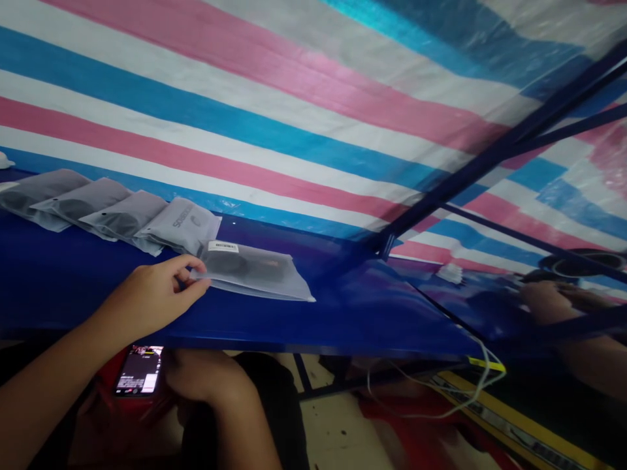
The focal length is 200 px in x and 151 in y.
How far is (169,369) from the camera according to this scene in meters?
0.220

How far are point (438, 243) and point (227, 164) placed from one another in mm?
830

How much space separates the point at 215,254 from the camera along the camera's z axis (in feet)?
0.921

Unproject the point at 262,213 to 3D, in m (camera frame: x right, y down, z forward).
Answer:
(-0.142, -0.083, 0.585)

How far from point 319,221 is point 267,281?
0.411 metres

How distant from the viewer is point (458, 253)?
3.321 feet

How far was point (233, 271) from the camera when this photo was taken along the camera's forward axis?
10.96 inches

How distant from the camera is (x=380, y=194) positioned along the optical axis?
0.683 metres

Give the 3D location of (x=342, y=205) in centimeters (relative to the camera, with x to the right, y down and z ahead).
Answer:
(7.2, -11.0, 63.5)

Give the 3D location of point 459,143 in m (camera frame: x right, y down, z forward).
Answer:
(0.292, -0.263, 0.585)

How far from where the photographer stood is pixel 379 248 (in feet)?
2.522

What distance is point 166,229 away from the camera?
0.257 meters

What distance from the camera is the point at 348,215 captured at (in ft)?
2.223

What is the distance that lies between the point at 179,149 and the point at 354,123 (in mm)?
379

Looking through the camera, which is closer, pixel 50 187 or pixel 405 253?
pixel 50 187

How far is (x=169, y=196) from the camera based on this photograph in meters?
0.436

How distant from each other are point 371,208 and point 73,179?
70.7 centimetres

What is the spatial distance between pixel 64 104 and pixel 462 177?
35.42 inches

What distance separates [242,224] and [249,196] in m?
0.137
